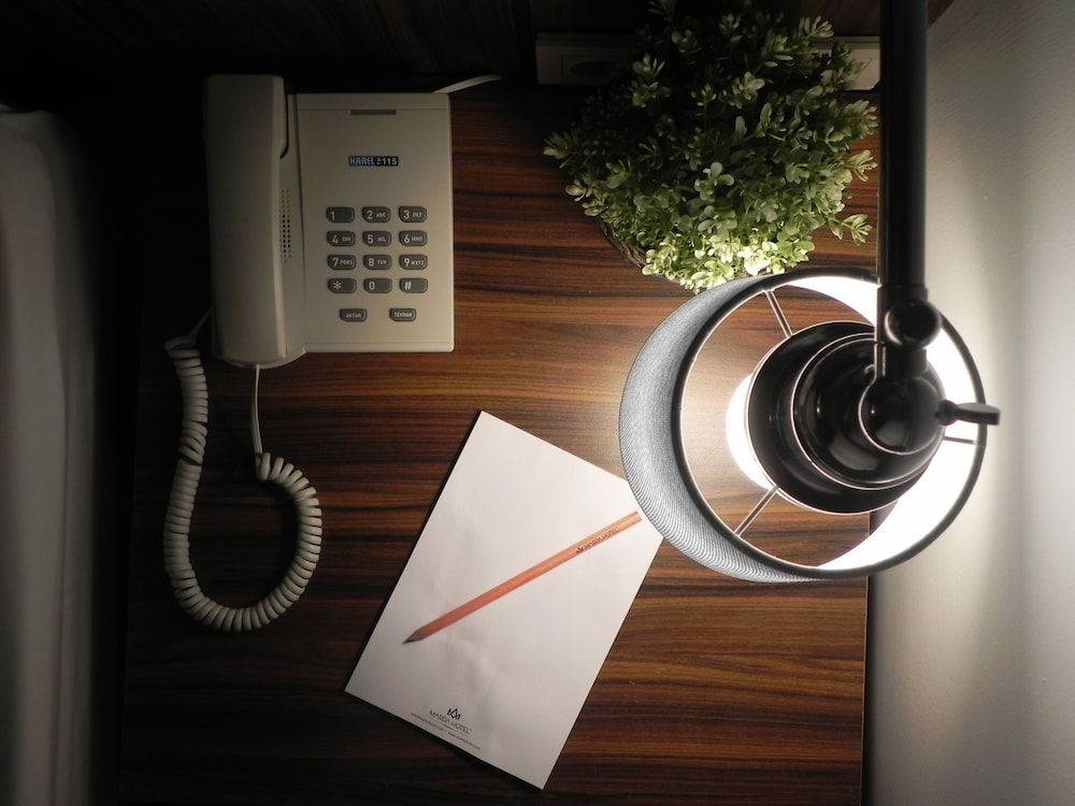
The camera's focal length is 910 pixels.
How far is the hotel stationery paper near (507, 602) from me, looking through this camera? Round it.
~64 centimeters
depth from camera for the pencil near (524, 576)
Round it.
~64 centimeters
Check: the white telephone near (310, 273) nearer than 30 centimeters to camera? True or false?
false
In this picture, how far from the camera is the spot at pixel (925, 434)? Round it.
~37 centimeters
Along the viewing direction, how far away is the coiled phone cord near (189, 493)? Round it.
~63 centimeters
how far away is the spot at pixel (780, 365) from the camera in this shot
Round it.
~42 centimeters
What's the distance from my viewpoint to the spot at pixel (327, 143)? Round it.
~62 centimeters
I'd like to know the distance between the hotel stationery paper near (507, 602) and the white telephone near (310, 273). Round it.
~26 centimeters
